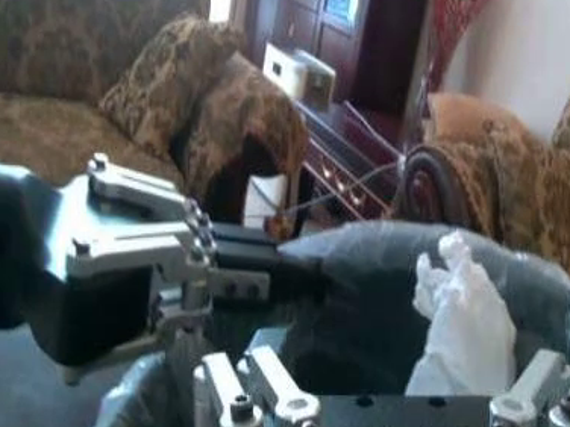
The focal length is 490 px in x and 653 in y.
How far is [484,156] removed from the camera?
1.511m

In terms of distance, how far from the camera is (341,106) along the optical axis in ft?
8.198

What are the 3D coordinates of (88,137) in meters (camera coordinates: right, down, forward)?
(-0.557, -0.168, 1.520)

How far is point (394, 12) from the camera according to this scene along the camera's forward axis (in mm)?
2665

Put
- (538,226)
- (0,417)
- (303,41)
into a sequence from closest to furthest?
(0,417), (538,226), (303,41)

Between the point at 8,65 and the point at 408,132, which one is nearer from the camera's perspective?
the point at 8,65

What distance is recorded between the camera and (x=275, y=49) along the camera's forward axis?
8.880ft

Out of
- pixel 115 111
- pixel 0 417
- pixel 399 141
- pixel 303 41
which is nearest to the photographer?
pixel 0 417

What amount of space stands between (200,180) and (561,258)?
108.3cm

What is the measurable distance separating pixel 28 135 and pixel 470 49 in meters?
2.031

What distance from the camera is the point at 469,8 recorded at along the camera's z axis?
7.688 ft

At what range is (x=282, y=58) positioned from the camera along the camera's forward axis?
2625mm

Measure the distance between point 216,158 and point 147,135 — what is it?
0.775 ft

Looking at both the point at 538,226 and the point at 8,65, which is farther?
the point at 8,65

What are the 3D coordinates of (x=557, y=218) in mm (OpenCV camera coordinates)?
(829, 15, 1397)

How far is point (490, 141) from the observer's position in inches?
58.85

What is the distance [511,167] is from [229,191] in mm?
856

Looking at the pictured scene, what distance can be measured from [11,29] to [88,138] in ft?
1.421

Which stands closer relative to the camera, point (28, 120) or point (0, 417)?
point (0, 417)

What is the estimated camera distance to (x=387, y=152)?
201.7 cm

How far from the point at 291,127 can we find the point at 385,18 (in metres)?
1.363

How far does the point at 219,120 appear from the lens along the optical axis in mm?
1494

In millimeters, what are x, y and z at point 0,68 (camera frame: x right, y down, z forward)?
(-878, -343, 1680)
